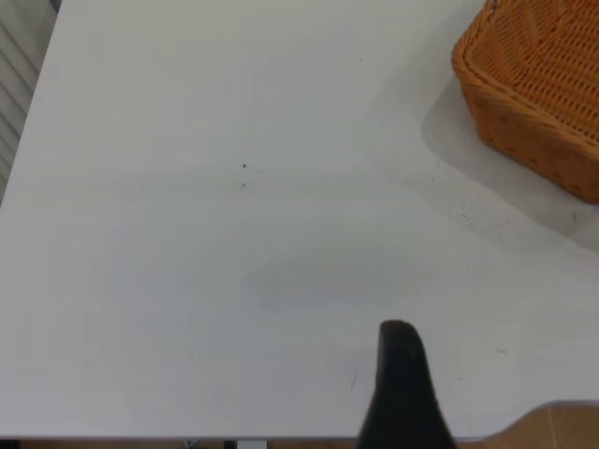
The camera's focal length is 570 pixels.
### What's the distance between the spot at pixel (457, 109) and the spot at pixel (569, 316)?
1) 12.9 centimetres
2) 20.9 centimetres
2)

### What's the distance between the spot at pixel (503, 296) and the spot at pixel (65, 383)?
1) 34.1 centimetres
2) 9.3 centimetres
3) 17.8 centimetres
1)

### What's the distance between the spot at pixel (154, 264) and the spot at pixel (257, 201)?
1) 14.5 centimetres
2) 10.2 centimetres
2)

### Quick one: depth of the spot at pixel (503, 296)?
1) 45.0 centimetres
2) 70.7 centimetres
1)

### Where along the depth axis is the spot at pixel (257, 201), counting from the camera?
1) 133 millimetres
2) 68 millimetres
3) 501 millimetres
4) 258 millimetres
3)

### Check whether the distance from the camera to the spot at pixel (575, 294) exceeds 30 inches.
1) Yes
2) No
2)

